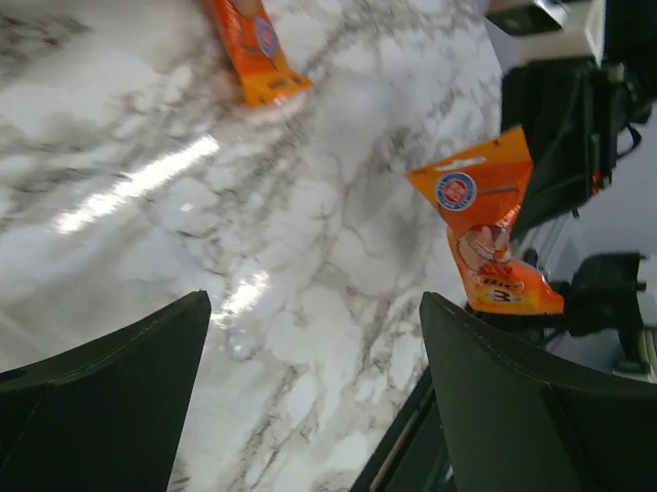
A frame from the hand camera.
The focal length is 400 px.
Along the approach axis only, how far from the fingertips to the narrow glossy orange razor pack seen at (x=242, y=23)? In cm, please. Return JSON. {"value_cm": 21.6}
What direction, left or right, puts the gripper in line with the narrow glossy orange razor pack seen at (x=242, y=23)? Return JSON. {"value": "left"}
